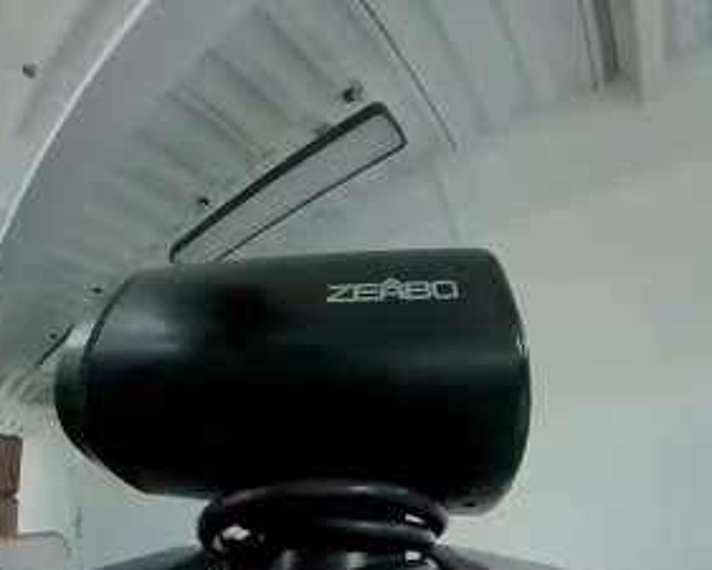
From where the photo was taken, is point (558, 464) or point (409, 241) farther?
point (409, 241)

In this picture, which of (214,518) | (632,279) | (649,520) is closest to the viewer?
(214,518)

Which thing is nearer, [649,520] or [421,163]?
[649,520]

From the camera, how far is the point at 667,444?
0.928 metres

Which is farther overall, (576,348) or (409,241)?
(409,241)

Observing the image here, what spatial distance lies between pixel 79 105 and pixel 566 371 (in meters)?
1.878

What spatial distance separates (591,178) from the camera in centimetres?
140.9

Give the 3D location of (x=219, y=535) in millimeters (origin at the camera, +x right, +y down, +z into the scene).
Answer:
(-36, 65, 83)

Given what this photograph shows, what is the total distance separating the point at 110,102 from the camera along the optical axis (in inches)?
44.56

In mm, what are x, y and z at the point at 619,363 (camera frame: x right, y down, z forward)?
(865, 224, 1109)

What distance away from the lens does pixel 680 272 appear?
3.630 feet

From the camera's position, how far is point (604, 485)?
0.977m

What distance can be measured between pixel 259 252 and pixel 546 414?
5.826 feet

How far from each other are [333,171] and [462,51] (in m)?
0.701

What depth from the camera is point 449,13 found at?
4.212 ft

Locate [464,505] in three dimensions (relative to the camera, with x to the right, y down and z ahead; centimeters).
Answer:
(3.1, 5.8, 9.1)

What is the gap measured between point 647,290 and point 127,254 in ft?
8.342

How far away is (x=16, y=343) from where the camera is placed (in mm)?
2634

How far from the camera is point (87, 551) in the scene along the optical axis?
235.7 cm

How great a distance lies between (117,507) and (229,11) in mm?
3169

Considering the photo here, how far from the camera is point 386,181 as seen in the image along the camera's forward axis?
1.966 metres

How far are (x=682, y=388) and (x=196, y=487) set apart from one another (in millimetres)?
1401

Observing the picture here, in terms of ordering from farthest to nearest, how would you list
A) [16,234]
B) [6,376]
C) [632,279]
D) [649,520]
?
[6,376]
[16,234]
[632,279]
[649,520]
